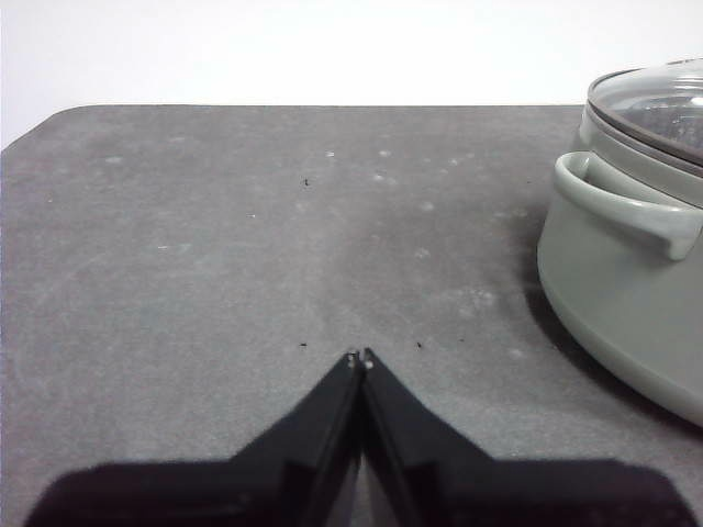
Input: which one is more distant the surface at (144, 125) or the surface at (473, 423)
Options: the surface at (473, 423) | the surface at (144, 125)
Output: the surface at (144, 125)
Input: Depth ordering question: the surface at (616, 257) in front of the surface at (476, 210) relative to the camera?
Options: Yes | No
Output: Yes
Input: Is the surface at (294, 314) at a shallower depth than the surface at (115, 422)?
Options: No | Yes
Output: No
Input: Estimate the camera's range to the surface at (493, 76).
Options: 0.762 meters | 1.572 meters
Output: 0.762 meters
